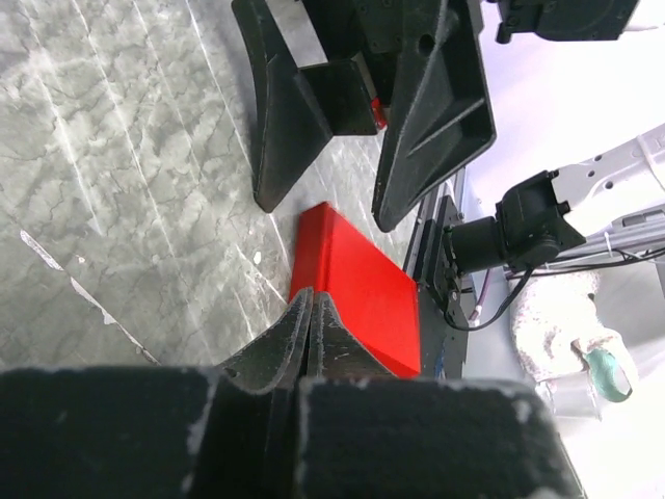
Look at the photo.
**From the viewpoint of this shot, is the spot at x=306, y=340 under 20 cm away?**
Yes

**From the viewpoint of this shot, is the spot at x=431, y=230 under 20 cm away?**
No

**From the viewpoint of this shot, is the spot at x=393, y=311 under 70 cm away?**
Yes

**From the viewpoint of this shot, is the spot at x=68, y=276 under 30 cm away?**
Yes

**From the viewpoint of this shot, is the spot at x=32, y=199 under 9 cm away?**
No

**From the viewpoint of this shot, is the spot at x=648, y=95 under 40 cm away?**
No

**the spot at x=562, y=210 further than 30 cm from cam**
Yes

